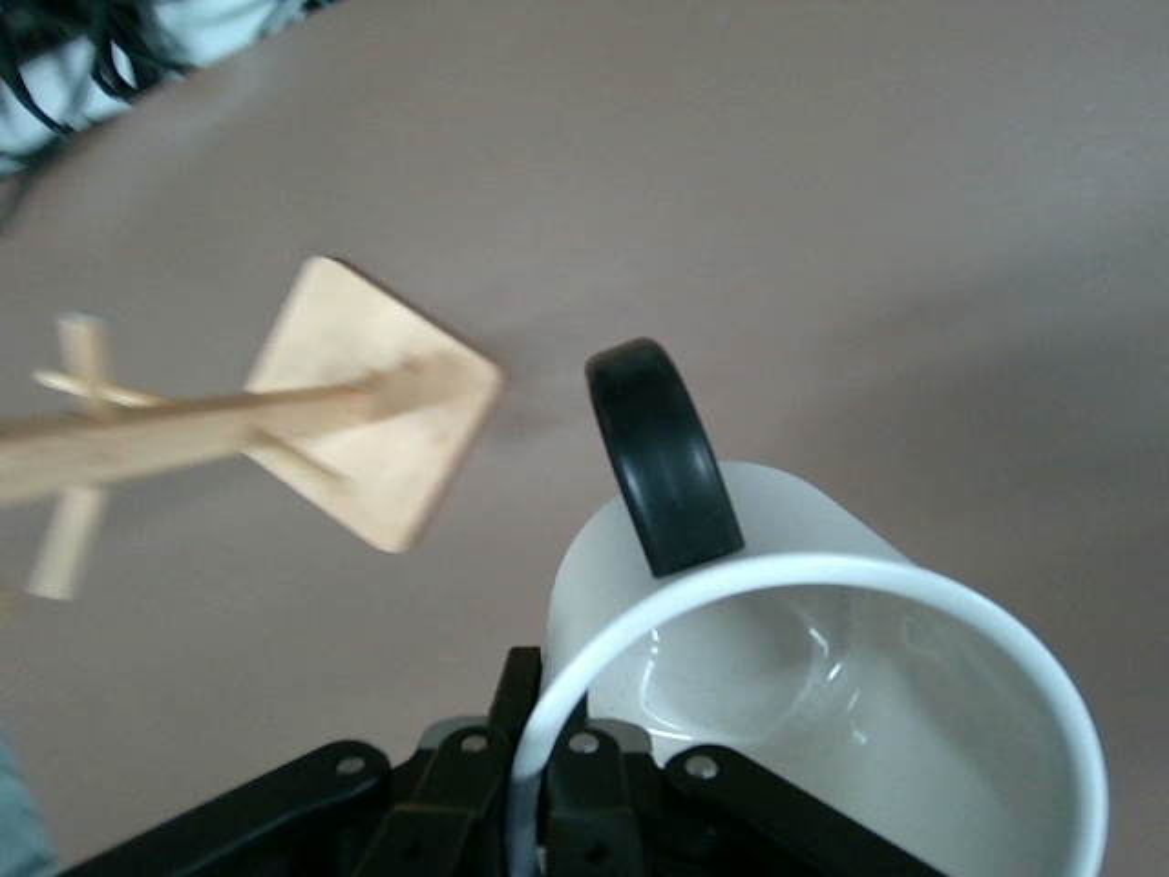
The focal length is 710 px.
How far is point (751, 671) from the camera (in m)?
0.195
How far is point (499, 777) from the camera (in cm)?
10.9
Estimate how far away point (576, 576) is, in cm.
14.9
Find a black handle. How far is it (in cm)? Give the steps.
Pixel: (663, 461)
Opposite edges: (621, 346), (699, 561)
Apparent size = √((699 − 621)² + (561 − 346)²) = 229 px
True size ≈ 3.7 cm
Distance from the camera = focal length × true size / apparent size = 710 × 3.7 / 229 = 11.5 cm
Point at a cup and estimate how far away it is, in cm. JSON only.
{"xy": [780, 638], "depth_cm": 19.2}
